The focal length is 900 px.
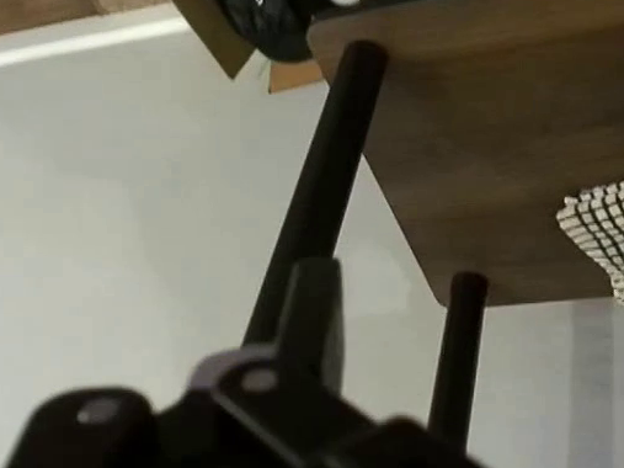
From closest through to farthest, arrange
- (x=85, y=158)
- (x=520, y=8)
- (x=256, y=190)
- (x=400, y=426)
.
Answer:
(x=400, y=426)
(x=520, y=8)
(x=256, y=190)
(x=85, y=158)

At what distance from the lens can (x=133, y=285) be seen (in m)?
1.12

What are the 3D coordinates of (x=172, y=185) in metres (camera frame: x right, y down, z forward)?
(-0.181, -0.065, 1.230)

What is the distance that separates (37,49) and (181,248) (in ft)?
2.17

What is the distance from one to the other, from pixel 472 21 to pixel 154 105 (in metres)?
0.92

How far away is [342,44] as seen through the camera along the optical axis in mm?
567

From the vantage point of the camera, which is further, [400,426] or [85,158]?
[85,158]

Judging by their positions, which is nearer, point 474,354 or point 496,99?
point 496,99

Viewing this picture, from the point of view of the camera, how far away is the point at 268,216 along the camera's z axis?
1111mm

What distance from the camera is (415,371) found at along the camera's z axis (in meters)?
0.86

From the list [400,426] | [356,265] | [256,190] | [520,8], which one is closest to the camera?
[400,426]

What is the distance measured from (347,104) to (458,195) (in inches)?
5.93

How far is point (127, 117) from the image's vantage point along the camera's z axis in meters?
1.39

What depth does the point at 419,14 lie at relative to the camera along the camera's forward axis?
0.54 metres

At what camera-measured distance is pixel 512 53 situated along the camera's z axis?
21.40 inches

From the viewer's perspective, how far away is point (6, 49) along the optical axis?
64.62 inches

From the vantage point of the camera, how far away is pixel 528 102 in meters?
0.57

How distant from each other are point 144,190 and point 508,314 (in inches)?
22.26

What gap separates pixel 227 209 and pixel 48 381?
0.28m

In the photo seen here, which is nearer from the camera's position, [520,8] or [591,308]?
[520,8]

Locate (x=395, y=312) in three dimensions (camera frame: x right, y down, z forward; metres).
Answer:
(0.087, 0.080, 0.921)

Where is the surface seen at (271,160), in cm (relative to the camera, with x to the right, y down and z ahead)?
(-5.1, -9.6, 118.6)

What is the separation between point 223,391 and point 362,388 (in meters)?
0.77
